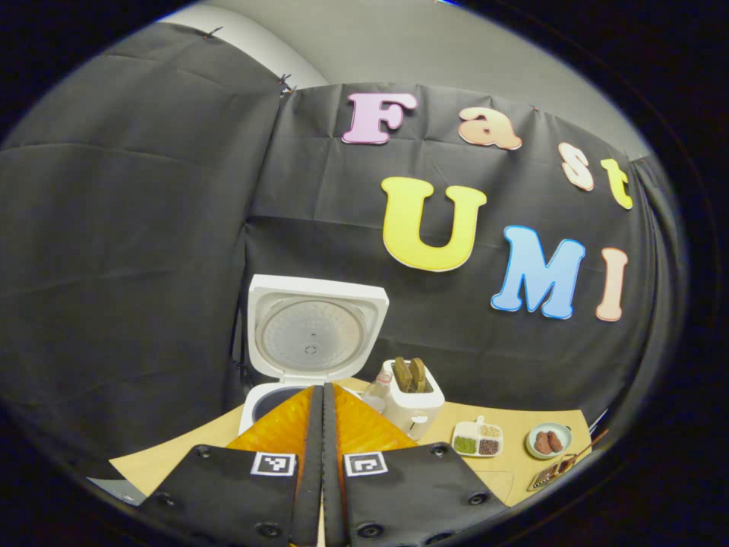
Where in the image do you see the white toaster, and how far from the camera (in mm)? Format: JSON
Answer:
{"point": [414, 399], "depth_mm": 479}
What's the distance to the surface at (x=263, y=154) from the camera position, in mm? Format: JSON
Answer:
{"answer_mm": 895}
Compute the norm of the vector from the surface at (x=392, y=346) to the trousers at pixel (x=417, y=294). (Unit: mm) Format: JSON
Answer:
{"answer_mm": null}
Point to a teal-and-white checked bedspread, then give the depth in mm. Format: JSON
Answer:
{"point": null, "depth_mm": null}
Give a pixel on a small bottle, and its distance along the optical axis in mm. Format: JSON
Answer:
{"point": [374, 390], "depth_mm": 509}
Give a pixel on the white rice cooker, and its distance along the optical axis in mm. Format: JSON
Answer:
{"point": [308, 342], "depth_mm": 470}
